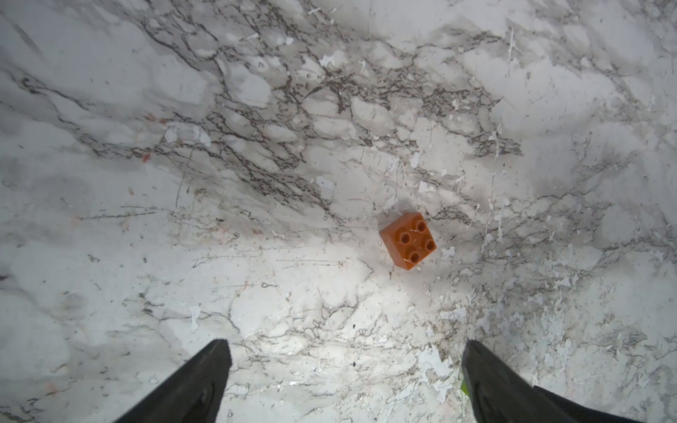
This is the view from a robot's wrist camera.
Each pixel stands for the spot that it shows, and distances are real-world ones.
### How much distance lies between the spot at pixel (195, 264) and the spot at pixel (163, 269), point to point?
Roughly 0.7 inches.

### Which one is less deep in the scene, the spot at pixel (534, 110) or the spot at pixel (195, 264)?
The spot at pixel (195, 264).

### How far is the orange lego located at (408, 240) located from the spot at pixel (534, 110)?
Roughly 7.8 inches.

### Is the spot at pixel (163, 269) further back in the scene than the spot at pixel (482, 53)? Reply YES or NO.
NO.

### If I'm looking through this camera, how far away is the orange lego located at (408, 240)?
Roughly 7.0 inches.

